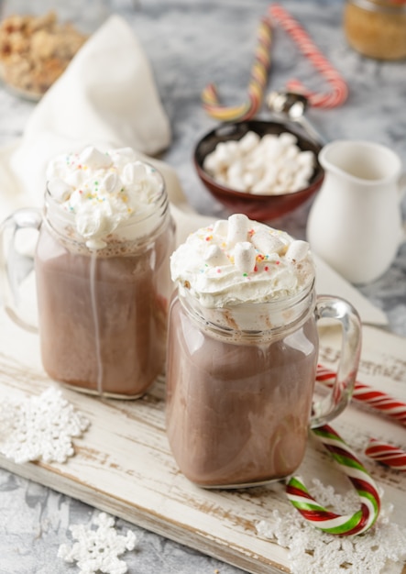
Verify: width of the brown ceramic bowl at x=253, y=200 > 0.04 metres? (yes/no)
Yes

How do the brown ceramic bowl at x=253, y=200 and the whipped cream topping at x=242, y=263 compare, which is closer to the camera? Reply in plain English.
The whipped cream topping is closer to the camera.

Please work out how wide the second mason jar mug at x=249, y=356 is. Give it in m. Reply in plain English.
0.105 metres or so.

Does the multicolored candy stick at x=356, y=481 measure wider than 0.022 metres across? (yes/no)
Yes

